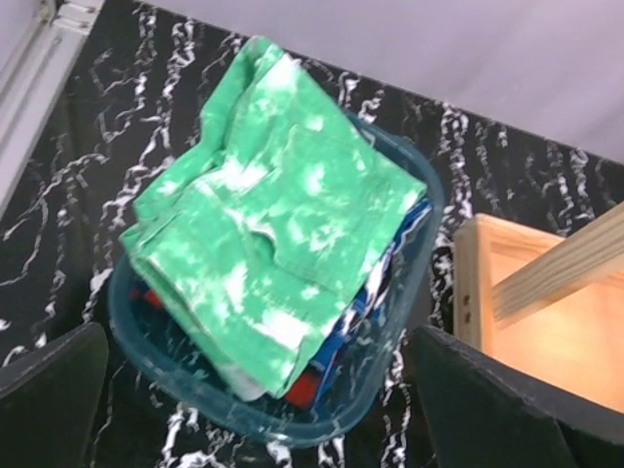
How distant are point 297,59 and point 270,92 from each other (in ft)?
0.900

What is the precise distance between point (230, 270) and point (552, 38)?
52.7cm

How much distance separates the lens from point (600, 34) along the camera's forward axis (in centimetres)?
68.2

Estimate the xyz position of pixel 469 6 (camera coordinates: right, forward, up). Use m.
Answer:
(0.190, 0.666, 0.276)

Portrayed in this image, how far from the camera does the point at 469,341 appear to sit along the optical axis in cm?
57.6

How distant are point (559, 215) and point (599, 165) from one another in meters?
0.152

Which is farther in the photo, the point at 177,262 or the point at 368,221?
the point at 368,221

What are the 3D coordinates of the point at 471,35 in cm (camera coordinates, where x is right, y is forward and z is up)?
(20.2, 70.0, 25.3)

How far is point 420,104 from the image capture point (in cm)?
77.9

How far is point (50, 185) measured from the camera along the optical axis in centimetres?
53.2

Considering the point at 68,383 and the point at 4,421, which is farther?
the point at 68,383

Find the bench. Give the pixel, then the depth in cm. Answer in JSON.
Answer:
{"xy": [107, 117], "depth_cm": 59.6}

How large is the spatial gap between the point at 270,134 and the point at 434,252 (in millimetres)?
276

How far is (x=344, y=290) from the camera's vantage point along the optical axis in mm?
478

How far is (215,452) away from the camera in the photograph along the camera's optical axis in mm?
461

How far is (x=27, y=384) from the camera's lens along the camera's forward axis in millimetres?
92

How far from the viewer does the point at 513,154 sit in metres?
0.793

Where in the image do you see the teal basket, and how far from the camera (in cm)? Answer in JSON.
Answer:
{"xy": [362, 388], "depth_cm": 44.8}
